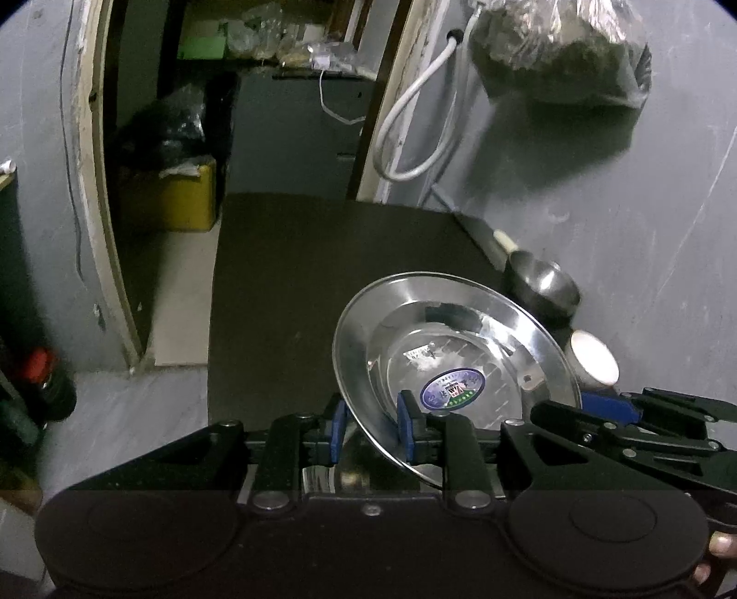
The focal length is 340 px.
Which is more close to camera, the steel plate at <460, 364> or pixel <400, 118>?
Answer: The steel plate at <460, 364>
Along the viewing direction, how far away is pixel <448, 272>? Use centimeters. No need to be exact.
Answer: About 47 cm
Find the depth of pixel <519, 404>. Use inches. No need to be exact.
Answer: About 7 in
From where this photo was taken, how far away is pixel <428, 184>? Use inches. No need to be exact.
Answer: About 32 in
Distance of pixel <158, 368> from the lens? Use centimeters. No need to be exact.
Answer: About 102 cm
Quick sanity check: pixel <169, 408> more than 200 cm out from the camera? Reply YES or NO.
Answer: NO
